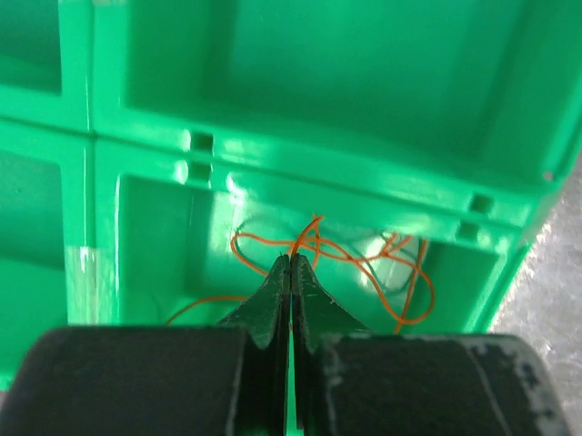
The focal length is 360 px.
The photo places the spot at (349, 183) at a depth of 11 cm.
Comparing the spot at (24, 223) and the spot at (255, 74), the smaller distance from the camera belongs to the spot at (255, 74).
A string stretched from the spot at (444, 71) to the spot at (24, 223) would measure 25 cm.
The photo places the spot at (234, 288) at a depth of 22 cm.
